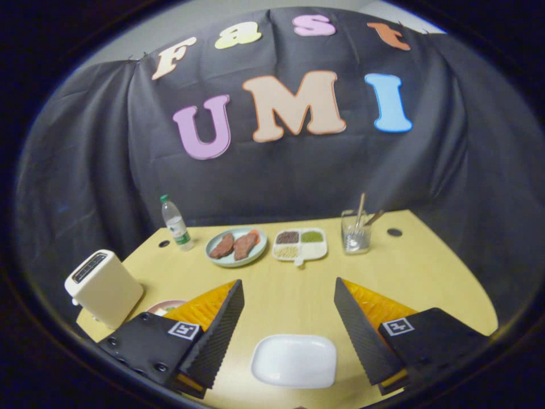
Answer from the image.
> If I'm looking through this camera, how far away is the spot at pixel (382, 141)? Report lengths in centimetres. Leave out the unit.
55.5
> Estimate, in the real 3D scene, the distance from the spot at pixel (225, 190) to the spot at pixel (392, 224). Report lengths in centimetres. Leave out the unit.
67.0
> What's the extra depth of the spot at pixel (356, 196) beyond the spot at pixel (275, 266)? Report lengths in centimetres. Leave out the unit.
18.9
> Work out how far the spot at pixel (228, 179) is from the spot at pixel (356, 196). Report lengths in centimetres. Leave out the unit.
52.2
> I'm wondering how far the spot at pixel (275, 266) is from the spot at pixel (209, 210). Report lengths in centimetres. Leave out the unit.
48.3
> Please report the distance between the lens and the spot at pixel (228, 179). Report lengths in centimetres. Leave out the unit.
74.3
